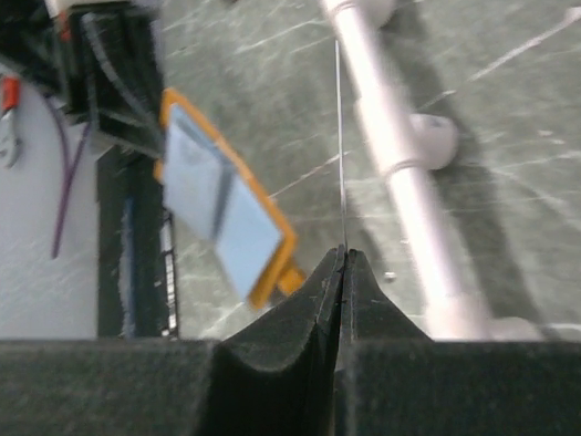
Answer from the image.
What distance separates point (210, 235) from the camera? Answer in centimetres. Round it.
41 cm.
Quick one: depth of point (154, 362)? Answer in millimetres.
35 mm.
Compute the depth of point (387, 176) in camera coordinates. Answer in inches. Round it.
12 in.
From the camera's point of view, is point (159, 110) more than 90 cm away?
No.
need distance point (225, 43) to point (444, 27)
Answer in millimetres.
279 mm.
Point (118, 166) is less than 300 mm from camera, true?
No.
